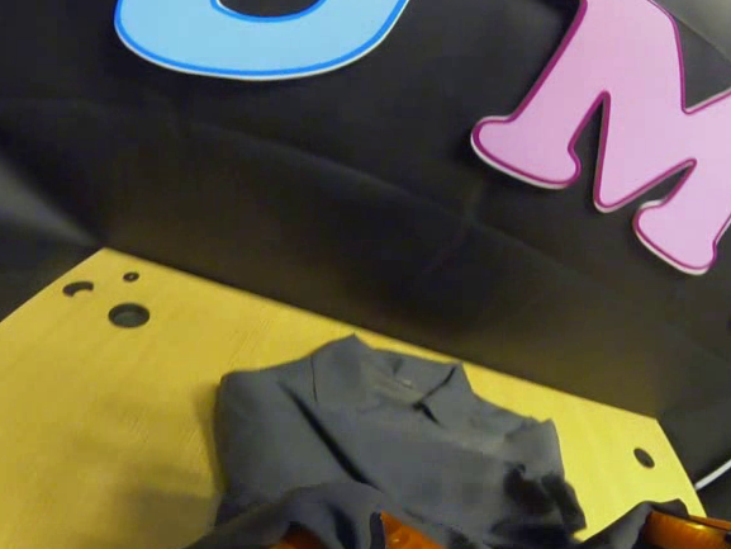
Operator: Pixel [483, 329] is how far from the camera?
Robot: 20.1 inches
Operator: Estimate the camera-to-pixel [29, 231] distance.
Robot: 18.3 inches
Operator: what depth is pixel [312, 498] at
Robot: 4.7 inches
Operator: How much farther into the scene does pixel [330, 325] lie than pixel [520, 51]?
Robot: 10.0 inches
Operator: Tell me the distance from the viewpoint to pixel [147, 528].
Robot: 8.3 inches
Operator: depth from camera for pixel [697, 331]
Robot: 17.6 inches
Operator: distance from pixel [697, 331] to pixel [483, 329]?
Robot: 13.5 inches
